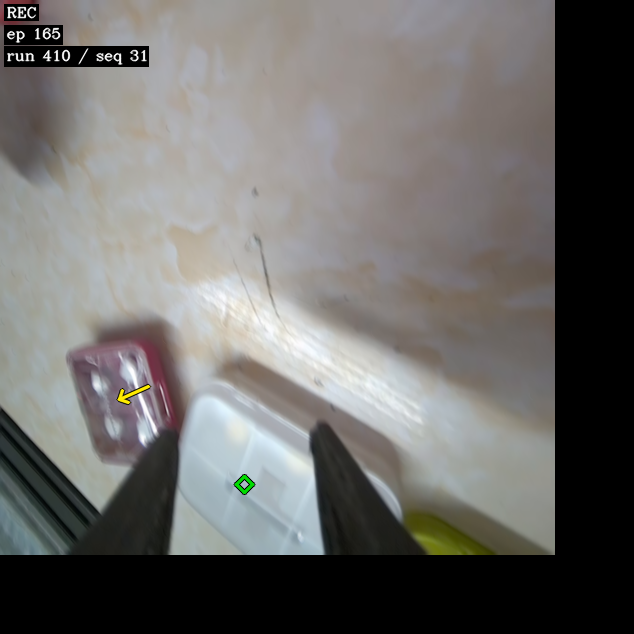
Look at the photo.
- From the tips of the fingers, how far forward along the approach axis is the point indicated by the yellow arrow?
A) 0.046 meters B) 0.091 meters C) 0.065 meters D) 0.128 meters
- C)
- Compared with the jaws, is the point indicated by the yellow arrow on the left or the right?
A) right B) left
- B)
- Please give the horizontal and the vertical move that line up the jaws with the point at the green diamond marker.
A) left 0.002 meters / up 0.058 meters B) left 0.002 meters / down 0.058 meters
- B)
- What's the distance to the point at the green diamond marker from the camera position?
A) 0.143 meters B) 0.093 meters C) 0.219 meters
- A)
